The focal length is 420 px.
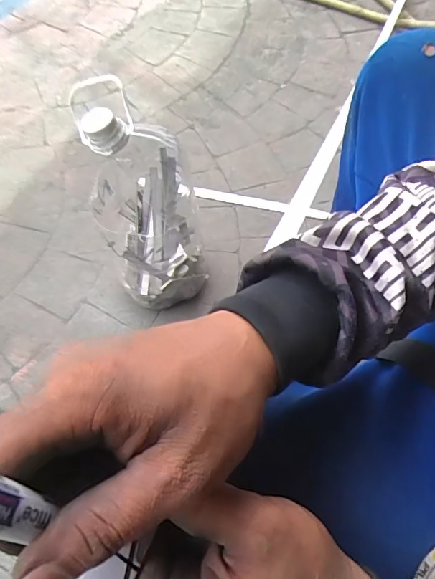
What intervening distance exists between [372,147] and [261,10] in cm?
103.4

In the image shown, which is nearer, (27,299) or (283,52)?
(27,299)

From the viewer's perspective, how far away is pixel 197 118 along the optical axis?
0.99 metres

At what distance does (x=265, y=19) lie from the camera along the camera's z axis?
1.19 meters

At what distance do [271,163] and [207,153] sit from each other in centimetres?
14.5

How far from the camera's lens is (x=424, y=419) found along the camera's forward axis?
280 mm

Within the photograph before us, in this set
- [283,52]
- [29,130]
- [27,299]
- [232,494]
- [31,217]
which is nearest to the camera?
[232,494]

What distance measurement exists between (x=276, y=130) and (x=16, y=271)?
0.65 metres

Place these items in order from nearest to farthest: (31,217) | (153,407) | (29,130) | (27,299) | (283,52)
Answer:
1. (153,407)
2. (27,299)
3. (31,217)
4. (29,130)
5. (283,52)

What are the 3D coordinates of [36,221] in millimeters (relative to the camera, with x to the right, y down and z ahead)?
(-362, -137, 836)

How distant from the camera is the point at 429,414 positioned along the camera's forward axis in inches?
11.10

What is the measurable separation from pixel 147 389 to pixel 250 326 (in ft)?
0.19

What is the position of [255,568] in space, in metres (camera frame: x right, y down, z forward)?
(0.015, 0.111, 0.167)

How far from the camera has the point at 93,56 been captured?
3.451 ft

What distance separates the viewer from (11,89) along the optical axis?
97.4 centimetres

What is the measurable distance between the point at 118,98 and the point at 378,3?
2.729ft

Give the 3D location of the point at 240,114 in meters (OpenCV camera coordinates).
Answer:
(0.056, -0.422, 1.007)

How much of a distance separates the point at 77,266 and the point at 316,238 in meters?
0.65

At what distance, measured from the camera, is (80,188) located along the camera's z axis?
34.35 inches

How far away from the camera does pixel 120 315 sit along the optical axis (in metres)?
0.76

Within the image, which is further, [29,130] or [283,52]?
[283,52]

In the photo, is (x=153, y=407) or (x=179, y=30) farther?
(x=179, y=30)

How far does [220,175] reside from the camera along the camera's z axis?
2.999 ft
